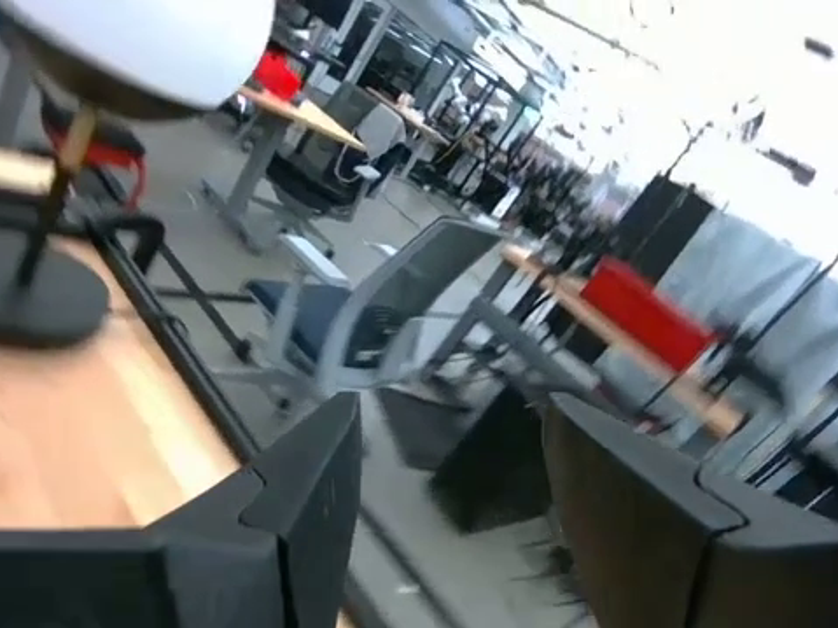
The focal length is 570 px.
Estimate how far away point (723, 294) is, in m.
3.166
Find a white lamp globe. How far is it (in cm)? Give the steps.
Pixel: (153, 58)
Edge pixels: (35, 59), (258, 59)
Apparent span = 258 - 35 = 223 px
Physical span ≈ 15.3 cm
Depth = focal length × physical span / apparent span = 570 × 15.3 / 223 = 39.1 cm
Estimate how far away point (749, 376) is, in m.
2.465
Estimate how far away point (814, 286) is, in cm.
285.8
